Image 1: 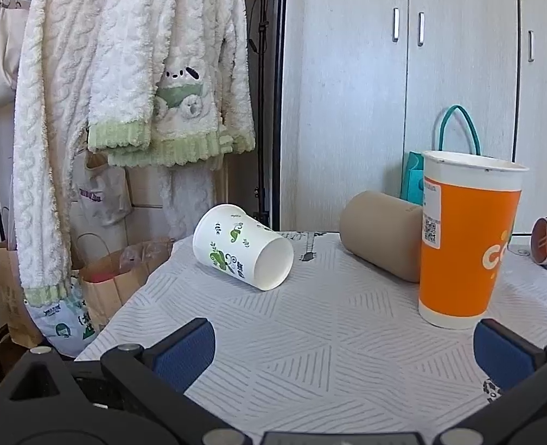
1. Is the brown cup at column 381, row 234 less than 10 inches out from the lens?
No
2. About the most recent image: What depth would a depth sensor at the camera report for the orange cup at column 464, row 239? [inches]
10.6 inches
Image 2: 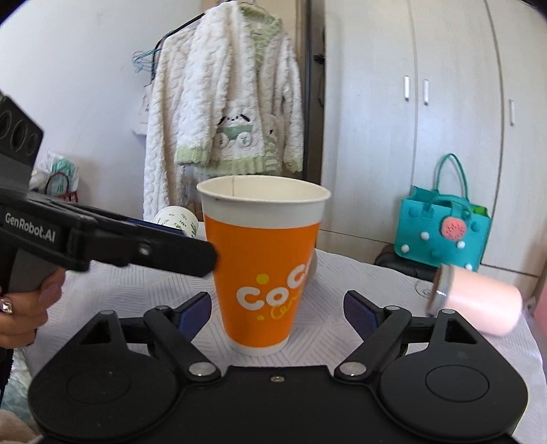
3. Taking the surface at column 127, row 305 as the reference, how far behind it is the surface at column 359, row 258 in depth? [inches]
29.2 inches
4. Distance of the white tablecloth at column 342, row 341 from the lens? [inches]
8.4 inches
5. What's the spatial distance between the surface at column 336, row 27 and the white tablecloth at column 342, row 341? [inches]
42.1 inches
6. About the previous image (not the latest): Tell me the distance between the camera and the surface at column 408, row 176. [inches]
35.9 inches
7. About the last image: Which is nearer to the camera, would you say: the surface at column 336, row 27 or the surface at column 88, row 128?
The surface at column 336, row 27
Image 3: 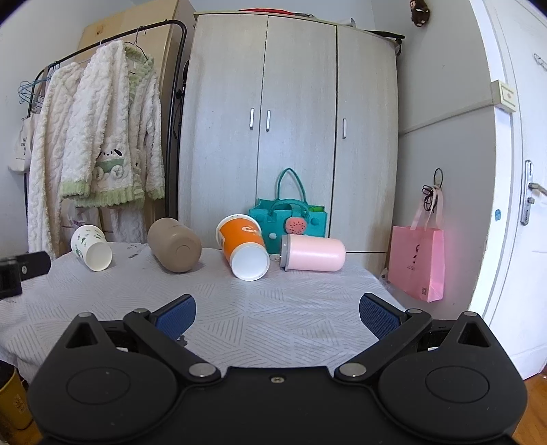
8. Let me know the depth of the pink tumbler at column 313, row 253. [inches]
17.0 inches
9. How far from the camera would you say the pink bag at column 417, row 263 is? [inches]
34.2 inches
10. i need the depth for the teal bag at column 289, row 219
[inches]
36.6 inches
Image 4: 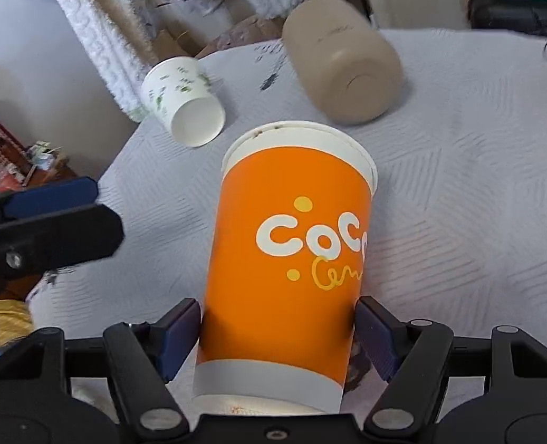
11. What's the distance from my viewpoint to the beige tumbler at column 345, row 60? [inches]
9.8 inches
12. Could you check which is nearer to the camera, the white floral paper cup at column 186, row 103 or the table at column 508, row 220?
The table
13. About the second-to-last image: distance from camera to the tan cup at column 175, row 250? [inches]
14.6 inches
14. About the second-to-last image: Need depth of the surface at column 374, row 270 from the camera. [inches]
49.8 inches
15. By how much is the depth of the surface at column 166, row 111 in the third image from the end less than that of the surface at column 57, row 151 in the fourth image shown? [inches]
7.1 inches
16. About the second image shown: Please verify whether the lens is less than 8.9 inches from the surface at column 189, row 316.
Yes
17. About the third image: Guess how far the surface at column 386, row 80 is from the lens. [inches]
41.0 inches
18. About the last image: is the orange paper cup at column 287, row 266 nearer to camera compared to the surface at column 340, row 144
Yes
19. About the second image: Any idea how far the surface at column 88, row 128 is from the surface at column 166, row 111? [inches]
22.4 inches
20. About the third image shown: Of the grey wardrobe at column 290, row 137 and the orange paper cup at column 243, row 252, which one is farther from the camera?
The grey wardrobe
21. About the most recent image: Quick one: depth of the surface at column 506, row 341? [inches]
3.0 inches
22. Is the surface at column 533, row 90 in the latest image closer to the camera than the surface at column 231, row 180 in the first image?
Yes
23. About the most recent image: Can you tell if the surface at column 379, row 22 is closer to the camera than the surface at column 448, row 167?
No
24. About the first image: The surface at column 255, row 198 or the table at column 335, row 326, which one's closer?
The table at column 335, row 326
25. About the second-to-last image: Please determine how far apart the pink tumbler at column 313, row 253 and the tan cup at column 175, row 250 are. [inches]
8.9 inches
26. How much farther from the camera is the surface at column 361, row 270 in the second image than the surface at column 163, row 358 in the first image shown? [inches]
9.4 inches
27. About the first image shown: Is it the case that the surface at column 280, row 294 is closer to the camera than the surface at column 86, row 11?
Yes
